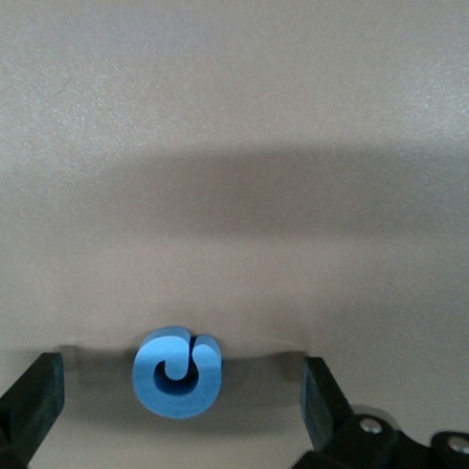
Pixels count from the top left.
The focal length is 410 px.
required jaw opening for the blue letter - 3.1 centimetres
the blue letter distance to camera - 14.2 centimetres
